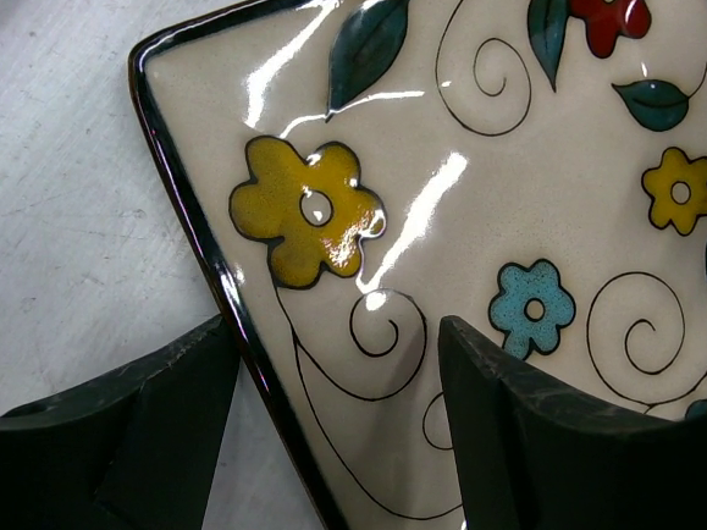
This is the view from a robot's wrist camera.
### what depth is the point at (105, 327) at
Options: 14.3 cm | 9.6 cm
14.3 cm

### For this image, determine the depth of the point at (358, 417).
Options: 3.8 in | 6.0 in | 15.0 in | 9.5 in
6.0 in

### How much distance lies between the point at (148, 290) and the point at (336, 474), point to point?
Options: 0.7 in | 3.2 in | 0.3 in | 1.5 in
3.2 in

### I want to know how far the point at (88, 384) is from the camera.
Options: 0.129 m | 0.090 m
0.090 m

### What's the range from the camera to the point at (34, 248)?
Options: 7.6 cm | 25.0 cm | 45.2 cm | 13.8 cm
13.8 cm

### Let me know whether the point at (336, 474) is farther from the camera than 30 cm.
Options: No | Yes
No

